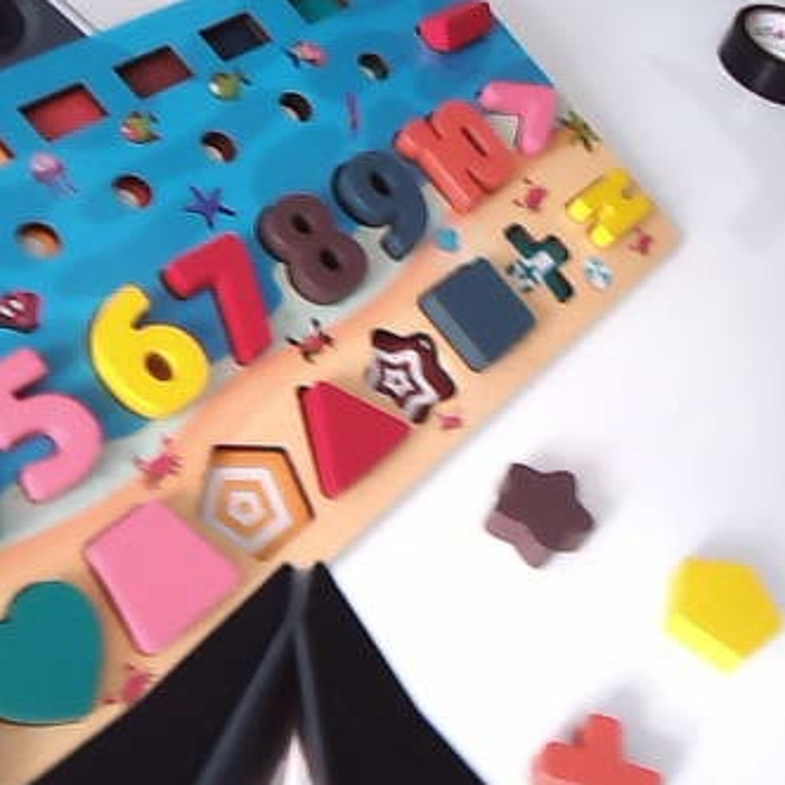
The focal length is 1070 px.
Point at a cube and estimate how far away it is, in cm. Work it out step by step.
Position in the image: (478, 310)
Edge pixels: (448, 277), (509, 349)
Size in pixels = √((509 − 448)² + (349 − 277)²) = 94 px
Physical size ≈ 3.6 cm
Distance from the camera = focal length × physical size ÷ size in pixels = 1070 × 3.6 ÷ 94 = 41.0 cm
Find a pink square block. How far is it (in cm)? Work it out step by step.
Position in the image: (161, 573)
Edge pixels: (121, 520), (196, 621)
Size in pixels = √((196 − 121)² + (621 − 520)²) = 126 px
Physical size ≈ 3.6 cm
Distance from the camera = focal length × physical size ÷ size in pixels = 1070 × 3.6 ÷ 126 = 30.6 cm
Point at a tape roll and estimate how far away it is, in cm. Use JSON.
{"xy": [781, 53], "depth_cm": 61.2}
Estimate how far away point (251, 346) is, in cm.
35.5
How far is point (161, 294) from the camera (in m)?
0.353
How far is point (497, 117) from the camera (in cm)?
46.7
